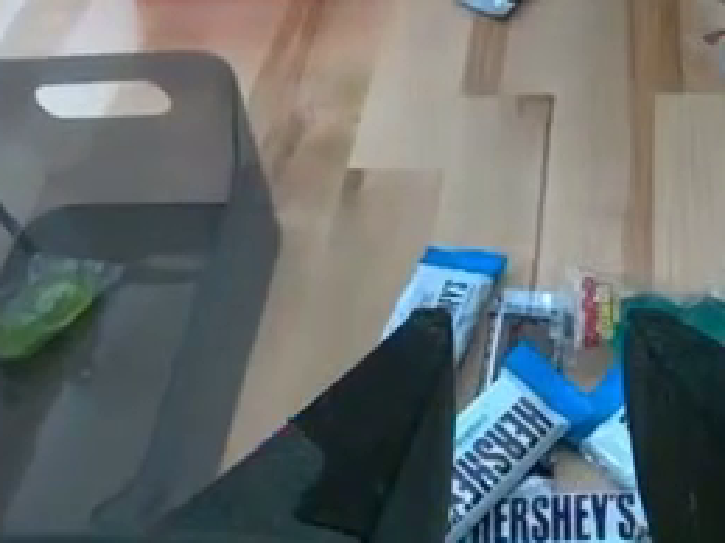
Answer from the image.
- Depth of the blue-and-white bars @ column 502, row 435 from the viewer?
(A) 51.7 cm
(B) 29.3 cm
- (B)
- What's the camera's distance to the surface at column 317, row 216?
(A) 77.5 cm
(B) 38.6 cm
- (B)
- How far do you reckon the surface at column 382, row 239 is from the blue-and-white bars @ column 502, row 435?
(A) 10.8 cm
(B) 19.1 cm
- (A)
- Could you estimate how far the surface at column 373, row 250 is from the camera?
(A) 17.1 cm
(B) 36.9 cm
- (B)
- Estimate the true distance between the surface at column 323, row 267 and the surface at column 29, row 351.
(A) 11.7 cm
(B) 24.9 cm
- (A)
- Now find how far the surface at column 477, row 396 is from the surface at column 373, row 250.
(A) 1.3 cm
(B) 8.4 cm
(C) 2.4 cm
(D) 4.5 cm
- (B)
